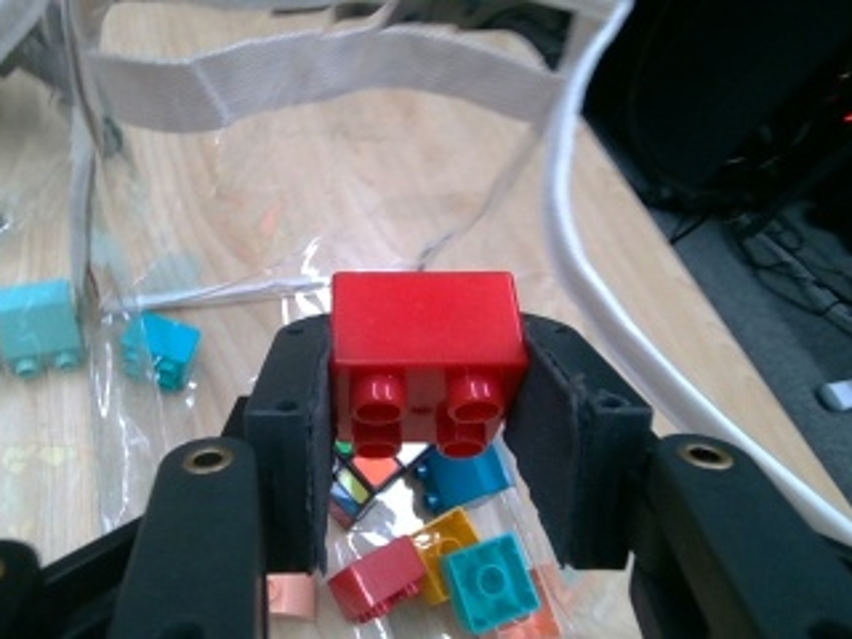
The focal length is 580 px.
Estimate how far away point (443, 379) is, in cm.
9.1
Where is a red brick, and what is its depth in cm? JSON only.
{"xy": [424, 352], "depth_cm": 8.9}
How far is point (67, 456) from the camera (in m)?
0.261
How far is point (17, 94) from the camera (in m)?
0.364
